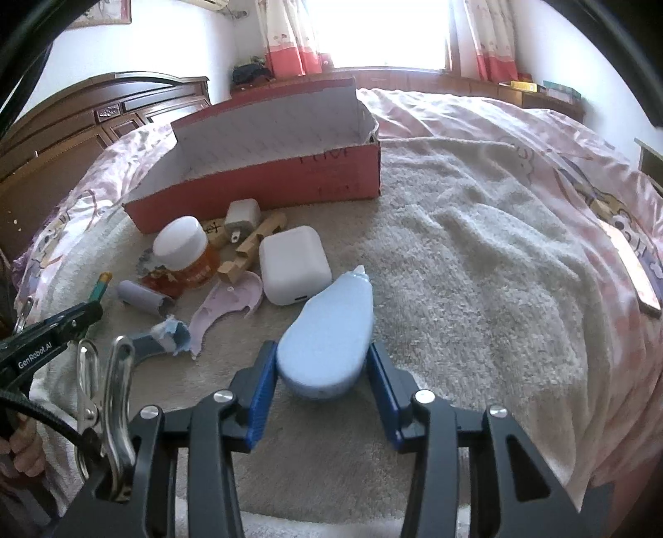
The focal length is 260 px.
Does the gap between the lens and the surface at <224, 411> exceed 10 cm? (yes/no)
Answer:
no
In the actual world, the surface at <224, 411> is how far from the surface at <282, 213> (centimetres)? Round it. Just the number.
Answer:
17
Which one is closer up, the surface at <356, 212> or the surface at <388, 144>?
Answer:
surface at <356, 212>
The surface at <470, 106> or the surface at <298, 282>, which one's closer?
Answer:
surface at <298, 282>
